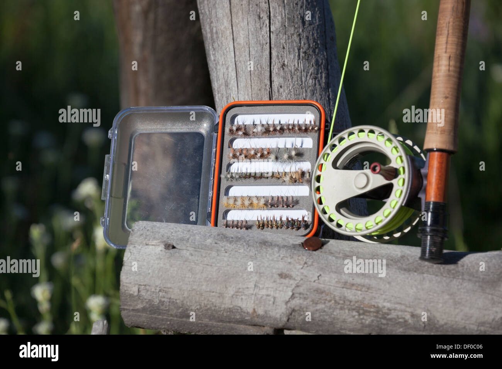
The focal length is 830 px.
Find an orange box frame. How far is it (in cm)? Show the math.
Pixel: (220, 147)
Opposite edges: (211, 225), (310, 100)
Apparent size = √((310 - 211)² + (225 - 100)²) = 159 px
True size ≈ 12.7 cm
Distance from the camera = focal length · true size / apparent size = 830 · 12.7 / 159 = 66.3 cm
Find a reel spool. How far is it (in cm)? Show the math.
Pixel: (369, 183)
Opposite edges: (342, 131), (397, 237)
Apparent size = √((397 - 342)² + (237 - 131)²) = 119 px
True size ≈ 8.6 cm
Distance from the camera = focal length · true size / apparent size = 830 · 8.6 / 119 = 60.0 cm
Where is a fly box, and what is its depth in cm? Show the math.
Pixel: (158, 169)
Opposite edges: (113, 245), (195, 107)
Apparent size = √((195 - 113)² + (245 - 107)²) = 161 px
True size ≈ 13.7 cm
Distance from the camera = focal length · true size / apparent size = 830 · 13.7 / 161 = 70.6 cm
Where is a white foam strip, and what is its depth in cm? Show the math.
Pixel: (267, 213)
Opposite edges: (225, 217), (309, 213)
Apparent size = √((309 - 225)² + (217 - 213)²) = 84 px
True size ≈ 6.6 cm
Distance from the camera = focal length · true size / apparent size = 830 · 6.6 / 84 = 65.2 cm
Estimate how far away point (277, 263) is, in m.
0.581
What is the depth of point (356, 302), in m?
0.568
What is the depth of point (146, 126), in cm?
71.3
